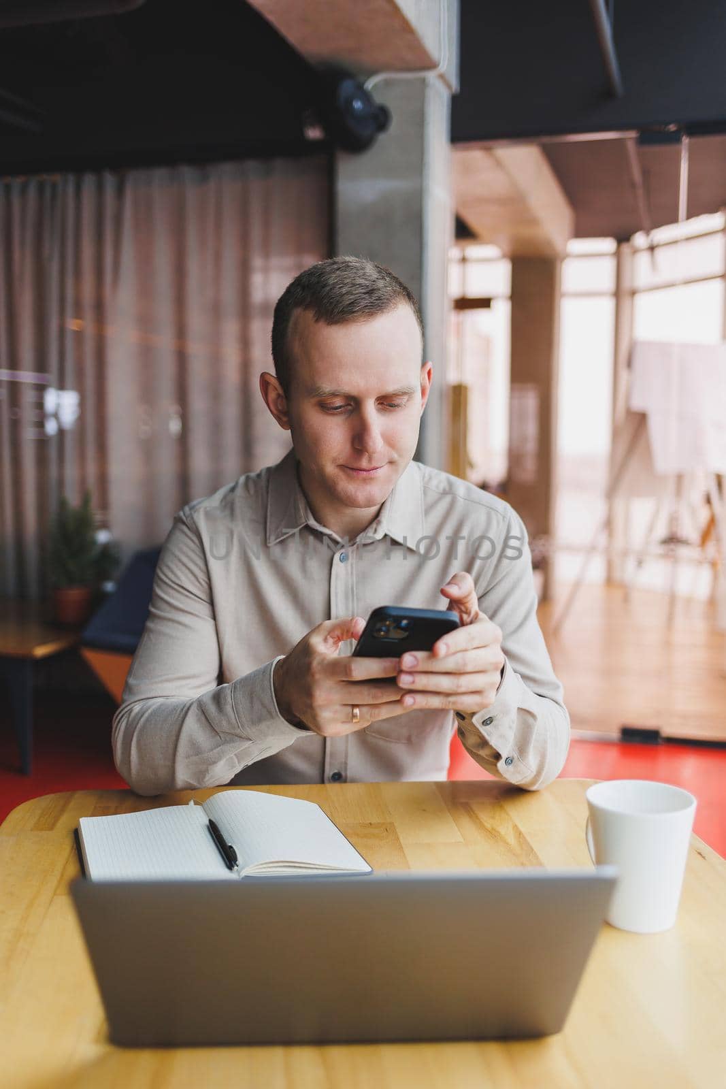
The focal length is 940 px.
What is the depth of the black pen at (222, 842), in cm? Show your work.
Opposite edges: (208, 818), (236, 869)
Real size across the view ≈ 6.8 cm
Size in the image = √((236 - 208)² + (869 - 818)²) = 58 px
Depth = focal length · real size / size in the image = 940 · 6.8 / 58 = 110.2 cm
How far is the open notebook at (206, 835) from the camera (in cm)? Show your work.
Opposite edges: (79, 840), (341, 831)
Real size across the view ≈ 31.7 cm
Size in the image = √((341 - 79)² + (840 - 831)²) = 262 px
Depth = focal length · real size / size in the image = 940 · 31.7 / 262 = 113.7 cm
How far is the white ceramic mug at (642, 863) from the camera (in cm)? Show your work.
Opposite edges: (640, 780), (640, 934)
Real size across the view ≈ 16.4 cm
Size in the image = 934 - 780 = 154 px
Depth = focal length · real size / size in the image = 940 · 16.4 / 154 = 100.1 cm
